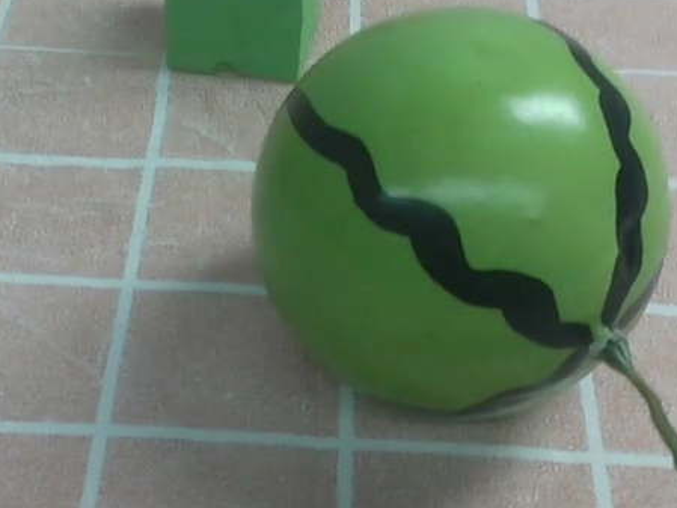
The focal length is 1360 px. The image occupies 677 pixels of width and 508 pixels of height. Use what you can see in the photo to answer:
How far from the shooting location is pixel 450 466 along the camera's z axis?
275mm

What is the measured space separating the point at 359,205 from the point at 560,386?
0.05m

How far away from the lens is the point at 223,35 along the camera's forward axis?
34.7 centimetres

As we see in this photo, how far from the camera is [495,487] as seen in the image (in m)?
0.27

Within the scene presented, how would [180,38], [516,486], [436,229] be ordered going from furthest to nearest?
[180,38] → [516,486] → [436,229]

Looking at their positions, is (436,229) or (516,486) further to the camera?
(516,486)

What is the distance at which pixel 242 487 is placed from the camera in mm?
270

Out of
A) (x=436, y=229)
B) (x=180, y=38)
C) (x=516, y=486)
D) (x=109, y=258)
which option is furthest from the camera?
(x=180, y=38)

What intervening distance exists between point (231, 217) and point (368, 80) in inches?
3.23

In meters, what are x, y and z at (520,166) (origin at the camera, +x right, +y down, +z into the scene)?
(0.031, -0.015, 0.237)

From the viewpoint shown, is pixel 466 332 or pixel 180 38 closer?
pixel 466 332

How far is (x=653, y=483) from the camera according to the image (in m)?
0.28

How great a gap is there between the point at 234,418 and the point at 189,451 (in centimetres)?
1.2

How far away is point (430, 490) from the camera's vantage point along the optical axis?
0.27m

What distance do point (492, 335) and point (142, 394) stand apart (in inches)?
3.20

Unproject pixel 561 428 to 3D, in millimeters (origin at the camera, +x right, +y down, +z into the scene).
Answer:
(45, 35, 283)

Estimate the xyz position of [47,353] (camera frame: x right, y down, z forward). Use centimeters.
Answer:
(-6.3, 2.2, 29.1)

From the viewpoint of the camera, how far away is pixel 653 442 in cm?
28.1

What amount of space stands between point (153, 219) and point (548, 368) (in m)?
0.11

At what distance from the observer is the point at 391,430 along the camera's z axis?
11.06 inches

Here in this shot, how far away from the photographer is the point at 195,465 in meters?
0.27
